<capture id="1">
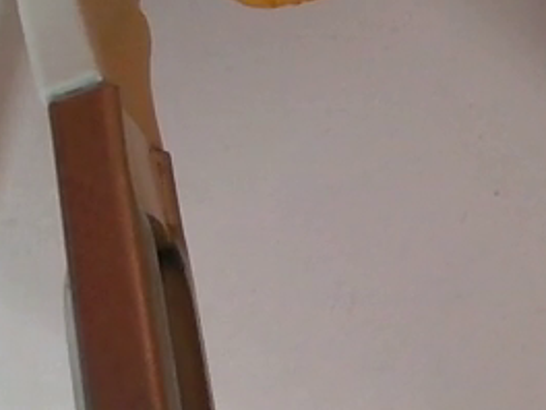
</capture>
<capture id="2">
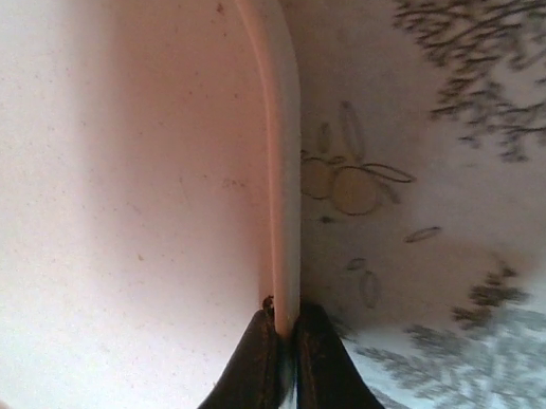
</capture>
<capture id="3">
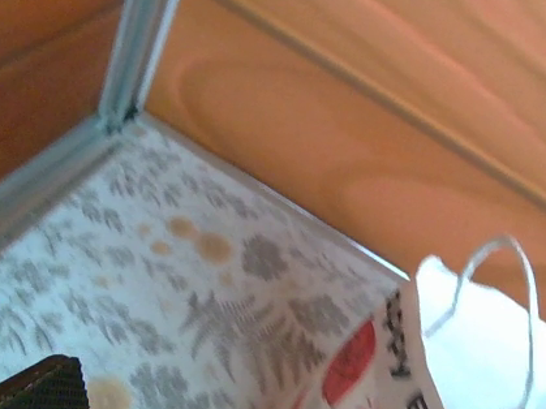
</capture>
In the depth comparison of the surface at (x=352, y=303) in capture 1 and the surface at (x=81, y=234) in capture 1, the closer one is the surface at (x=81, y=234) in capture 1.
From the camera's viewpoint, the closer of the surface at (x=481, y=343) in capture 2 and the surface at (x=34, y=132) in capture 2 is the surface at (x=481, y=343) in capture 2.
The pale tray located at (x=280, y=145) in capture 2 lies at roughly 3.0 inches from the camera.
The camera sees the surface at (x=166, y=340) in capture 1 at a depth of 3.0 inches.
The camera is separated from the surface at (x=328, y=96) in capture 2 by 2.7 inches.
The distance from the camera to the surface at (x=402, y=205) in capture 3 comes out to 25.0 inches.
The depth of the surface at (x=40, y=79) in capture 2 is 4.2 inches.
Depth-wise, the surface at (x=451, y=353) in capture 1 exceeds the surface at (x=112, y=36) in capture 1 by 4.5 inches.
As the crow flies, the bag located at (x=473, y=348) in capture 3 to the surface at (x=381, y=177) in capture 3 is 13.5 inches.
